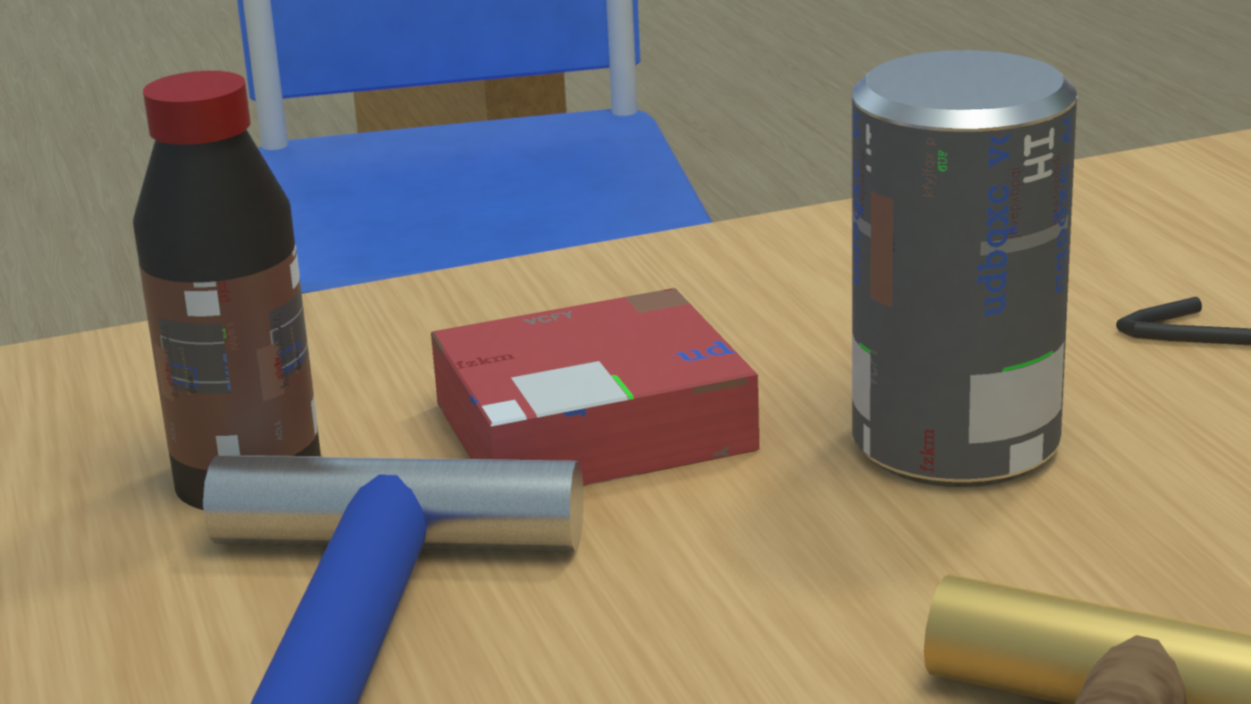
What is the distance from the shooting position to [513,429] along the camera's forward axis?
25.15 inches

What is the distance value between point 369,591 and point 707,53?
3533mm

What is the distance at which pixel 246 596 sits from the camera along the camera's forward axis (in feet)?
1.985

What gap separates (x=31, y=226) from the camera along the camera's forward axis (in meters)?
3.344

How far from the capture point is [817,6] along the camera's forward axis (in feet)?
14.064

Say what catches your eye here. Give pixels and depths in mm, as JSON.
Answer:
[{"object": "can", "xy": [961, 264], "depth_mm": 608}, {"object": "bottle", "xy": [220, 284], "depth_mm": 618}]

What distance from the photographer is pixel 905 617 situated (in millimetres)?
578

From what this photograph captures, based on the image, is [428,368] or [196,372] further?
[428,368]

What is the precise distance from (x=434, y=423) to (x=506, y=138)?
153.9 cm

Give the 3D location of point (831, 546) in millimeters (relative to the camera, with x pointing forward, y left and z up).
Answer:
(615, -61, -57)

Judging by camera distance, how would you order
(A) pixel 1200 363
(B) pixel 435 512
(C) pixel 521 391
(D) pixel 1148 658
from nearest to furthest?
1. (D) pixel 1148 658
2. (B) pixel 435 512
3. (C) pixel 521 391
4. (A) pixel 1200 363

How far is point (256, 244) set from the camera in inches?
24.38

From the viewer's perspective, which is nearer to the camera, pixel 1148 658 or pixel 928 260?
pixel 1148 658

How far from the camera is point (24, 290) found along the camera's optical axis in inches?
122.10

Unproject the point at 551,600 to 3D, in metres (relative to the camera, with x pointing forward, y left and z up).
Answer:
(0.595, 0.021, -0.071)

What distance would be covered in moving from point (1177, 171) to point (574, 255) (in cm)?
26.3

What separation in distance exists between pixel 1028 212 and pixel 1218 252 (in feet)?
0.742

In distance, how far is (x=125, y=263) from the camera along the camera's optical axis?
3183 mm
